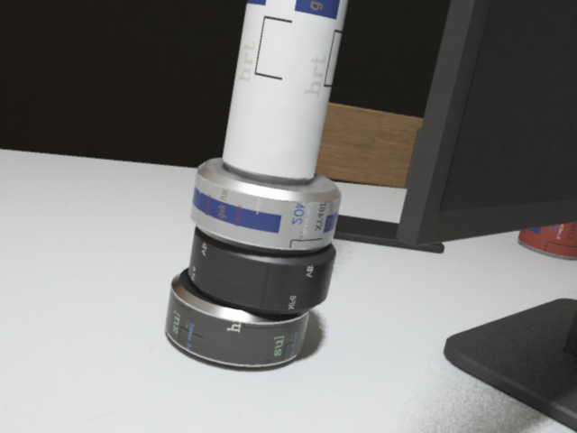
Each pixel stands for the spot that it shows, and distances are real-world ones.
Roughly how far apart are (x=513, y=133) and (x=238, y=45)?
329.9 cm

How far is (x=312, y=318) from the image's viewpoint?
1.502 ft

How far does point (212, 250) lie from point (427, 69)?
3445 mm

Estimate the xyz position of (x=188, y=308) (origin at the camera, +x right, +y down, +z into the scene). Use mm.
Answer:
(-55, 51, 368)

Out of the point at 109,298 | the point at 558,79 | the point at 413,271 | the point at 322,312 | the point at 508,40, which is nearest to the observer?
the point at 508,40

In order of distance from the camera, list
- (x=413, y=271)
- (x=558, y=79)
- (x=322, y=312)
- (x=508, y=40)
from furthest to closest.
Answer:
1. (x=413, y=271)
2. (x=322, y=312)
3. (x=558, y=79)
4. (x=508, y=40)

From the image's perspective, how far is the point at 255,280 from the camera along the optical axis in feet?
1.165

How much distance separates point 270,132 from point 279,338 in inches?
4.54

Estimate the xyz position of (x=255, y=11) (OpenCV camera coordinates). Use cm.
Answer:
(-1.7, -10.6, 34.1)

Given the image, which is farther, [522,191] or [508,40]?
[522,191]

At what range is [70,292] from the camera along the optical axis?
16.84 inches

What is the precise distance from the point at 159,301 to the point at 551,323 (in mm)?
297

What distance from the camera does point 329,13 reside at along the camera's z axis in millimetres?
337

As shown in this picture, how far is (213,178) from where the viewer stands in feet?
1.166

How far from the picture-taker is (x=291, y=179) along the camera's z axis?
35.7cm

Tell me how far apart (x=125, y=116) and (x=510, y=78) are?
3.350 m

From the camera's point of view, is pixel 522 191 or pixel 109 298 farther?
pixel 109 298

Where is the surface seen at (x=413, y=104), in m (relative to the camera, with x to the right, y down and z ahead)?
(0.690, -0.620, 3.652)

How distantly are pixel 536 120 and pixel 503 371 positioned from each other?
21.5 cm

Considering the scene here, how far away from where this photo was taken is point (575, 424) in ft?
1.215

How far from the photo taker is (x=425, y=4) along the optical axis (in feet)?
11.510

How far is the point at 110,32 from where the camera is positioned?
3.280 m

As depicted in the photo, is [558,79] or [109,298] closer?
[558,79]
